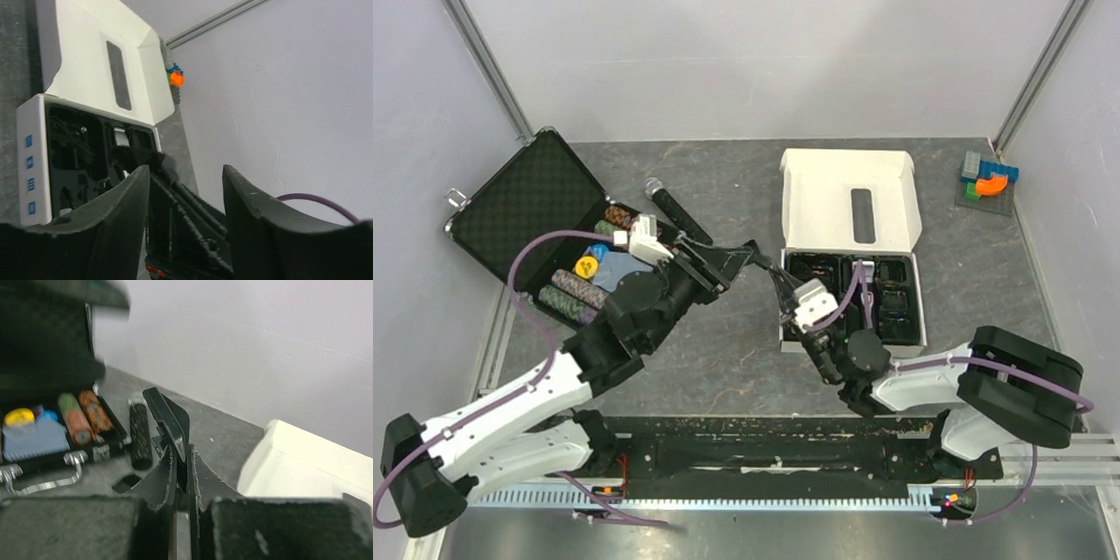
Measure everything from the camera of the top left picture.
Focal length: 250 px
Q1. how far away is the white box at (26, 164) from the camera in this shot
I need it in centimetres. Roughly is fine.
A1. 33 centimetres

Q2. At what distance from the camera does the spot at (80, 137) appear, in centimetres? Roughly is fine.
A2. 42 centimetres

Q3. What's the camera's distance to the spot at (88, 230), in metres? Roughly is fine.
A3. 0.06 metres

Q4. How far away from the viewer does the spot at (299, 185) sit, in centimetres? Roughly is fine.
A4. 70 centimetres

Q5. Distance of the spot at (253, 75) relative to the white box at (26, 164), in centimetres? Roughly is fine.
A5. 66 centimetres

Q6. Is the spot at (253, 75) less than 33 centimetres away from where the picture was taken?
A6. no

